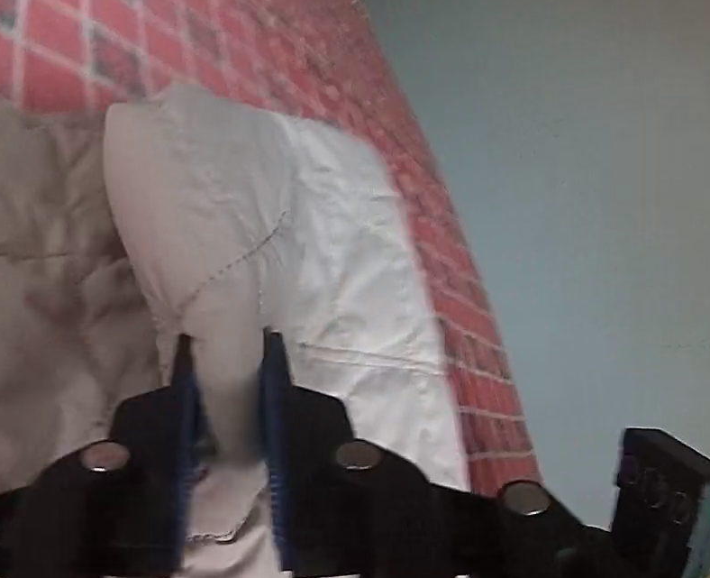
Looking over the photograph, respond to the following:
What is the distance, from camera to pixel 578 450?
3.723ft

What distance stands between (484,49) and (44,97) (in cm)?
145.9

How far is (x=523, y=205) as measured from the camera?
4.336 feet

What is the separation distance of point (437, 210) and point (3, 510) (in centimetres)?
73.9

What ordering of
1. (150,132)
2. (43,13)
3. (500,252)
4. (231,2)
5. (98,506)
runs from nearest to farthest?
(98,506), (150,132), (43,13), (231,2), (500,252)

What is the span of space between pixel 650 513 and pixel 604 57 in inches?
50.72

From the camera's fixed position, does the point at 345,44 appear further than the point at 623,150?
No

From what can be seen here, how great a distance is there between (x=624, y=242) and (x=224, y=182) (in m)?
1.200

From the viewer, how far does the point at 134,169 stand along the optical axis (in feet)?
0.501

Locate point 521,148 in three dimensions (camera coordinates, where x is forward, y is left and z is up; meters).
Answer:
(1.351, -0.439, 0.341)

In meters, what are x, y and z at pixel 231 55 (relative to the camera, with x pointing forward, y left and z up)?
(0.429, 0.100, 0.197)

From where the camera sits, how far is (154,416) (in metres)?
0.092

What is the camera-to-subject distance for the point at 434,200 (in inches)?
31.12

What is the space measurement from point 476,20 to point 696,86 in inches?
27.60

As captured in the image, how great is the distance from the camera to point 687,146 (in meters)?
1.094

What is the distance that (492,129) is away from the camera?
55.20 inches

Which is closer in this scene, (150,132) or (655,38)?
(150,132)

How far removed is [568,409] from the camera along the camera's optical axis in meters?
1.168

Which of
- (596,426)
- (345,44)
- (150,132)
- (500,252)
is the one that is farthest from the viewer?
(500,252)

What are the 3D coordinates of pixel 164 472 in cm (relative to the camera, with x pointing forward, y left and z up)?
(8.0, 2.8, -3.0)

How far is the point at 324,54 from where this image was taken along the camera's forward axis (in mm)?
656

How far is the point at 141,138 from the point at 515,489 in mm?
142

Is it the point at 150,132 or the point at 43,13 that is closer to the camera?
the point at 150,132
